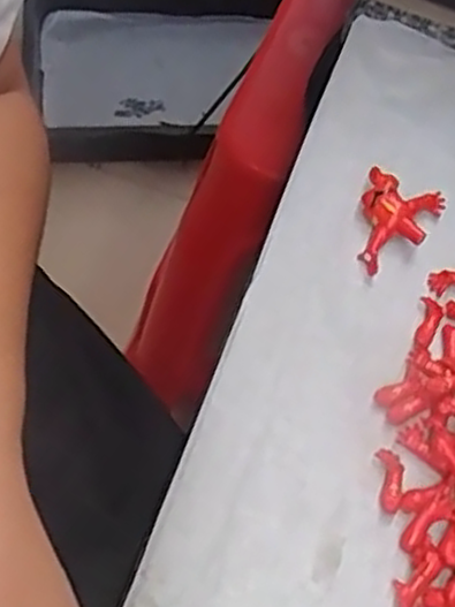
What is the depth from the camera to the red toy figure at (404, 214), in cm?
36.4
